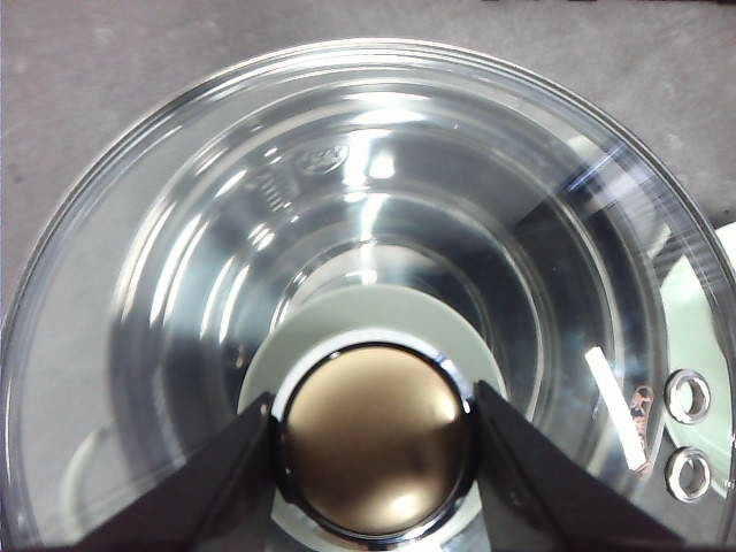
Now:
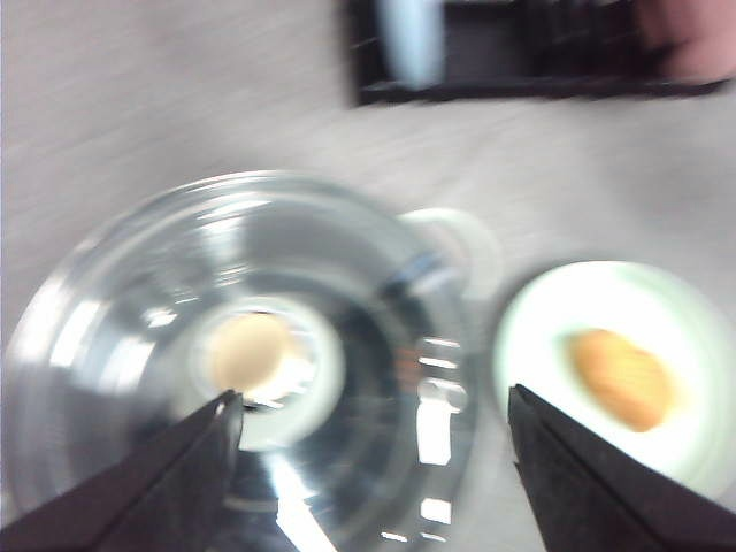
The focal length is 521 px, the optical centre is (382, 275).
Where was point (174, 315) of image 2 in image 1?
[278, 237]
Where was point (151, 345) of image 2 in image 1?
[252, 269]
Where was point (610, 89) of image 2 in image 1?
out of view
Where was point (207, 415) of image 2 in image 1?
on the gripper
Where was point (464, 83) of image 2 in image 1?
out of view
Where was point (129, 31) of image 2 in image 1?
out of view
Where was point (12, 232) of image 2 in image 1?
[104, 125]
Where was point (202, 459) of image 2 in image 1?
on the gripper
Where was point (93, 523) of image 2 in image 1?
on the gripper
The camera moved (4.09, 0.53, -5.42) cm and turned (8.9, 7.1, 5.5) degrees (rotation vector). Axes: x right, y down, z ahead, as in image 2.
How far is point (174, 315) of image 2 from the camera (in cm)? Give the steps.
Match in image 1: (278, 237)
Lens distortion: small
With the camera's turn undone = (278, 237) rotated by (-8.9, -7.1, -5.5) degrees = (209, 332)
Parallax in x = 209 − 174 = 35 px
Pixels from centre = 209 − 382 = -173 px
Depth = (focal length × move right − pixels from centre × move ahead) ÷ parallax = (521 × 4.09 − (-173) × (-5.42)) ÷ 35 = (2130.89 − 937.66) ÷ 35 = 1193.23 ÷ 35 = 34.1 cm
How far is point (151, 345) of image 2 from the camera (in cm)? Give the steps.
Match in image 1: (252, 269)
Lens distortion: small
With the camera's turn undone = (252, 269) rotated by (-8.9, -7.1, -5.5) degrees = (183, 368)
Parallax in x = 183 − 151 = 32 px
Pixels from centre = 183 − 382 = -199 px
Depth = (focal length × move right − pixels from centre × move ahead) ÷ parallax = (521 × 4.09 − (-199) × (-5.42)) ÷ 32 = (2130.89 − 1078.58) ÷ 32 = 1052.31 ÷ 32 = 32.9 cm
